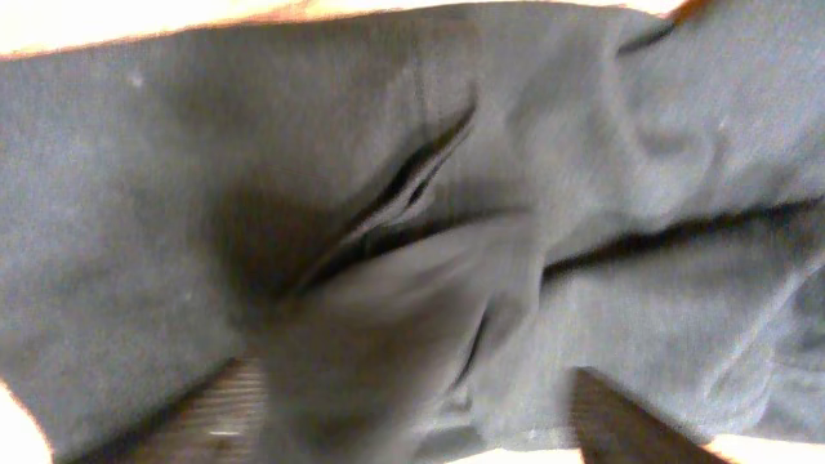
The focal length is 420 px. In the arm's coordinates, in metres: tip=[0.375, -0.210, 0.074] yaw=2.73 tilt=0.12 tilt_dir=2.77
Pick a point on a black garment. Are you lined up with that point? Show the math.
Black garment: pixel (362, 187)
Going straight down, the gripper lands at: (390, 240)
Gap right in the image ≈ -0.010 m
Gap up in the image ≈ 0.020 m
Image right, in the arm's axes = (cos(yaw), sin(yaw)) = (cos(2.73), sin(2.73)) = (-0.916, 0.400)
Image up, in the arm's axes = (-sin(yaw), cos(yaw)) = (-0.400, -0.916)
Move = gap right × image right + gap up × image up = -0.010 × (-0.916, 0.400) + 0.020 × (-0.400, -0.916) = (0.001, -0.022) m
Target = tip + move = (0.375, -0.210) + (0.001, -0.022) = (0.376, -0.232) m
Length of the move = √(0.001² + (-0.022)²) = 0.022 m
Lined up (within 0.02 m)? 0.022 ≥ 0.02, so no
